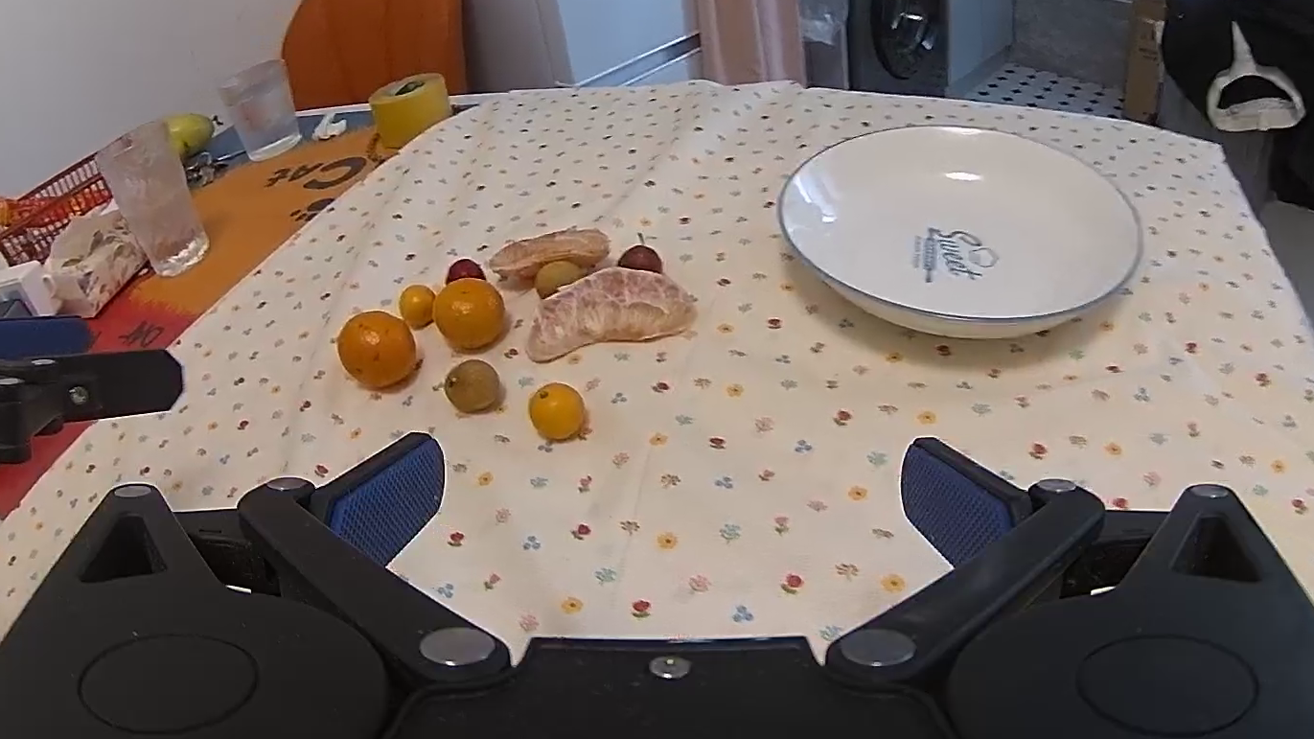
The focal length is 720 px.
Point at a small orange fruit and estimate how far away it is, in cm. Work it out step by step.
Position in the image: (555, 408)
Endpoints: (544, 385), (570, 437)
Apparent size = sqrt((570 - 544)^2 + (437 - 385)^2) = 58 px
Real size ≈ 2.7 cm
Depth = focal length * real size / apparent size = 720 * 2.7 / 58 = 33.5 cm
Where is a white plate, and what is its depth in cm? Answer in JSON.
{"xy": [955, 231], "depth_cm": 40.7}
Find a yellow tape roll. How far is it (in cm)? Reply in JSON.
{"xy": [406, 105], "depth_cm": 65.5}
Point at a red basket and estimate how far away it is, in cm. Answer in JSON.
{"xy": [76, 193], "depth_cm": 55.4}
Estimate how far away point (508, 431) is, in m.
0.330
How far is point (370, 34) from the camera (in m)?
1.244
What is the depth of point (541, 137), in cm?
62.1
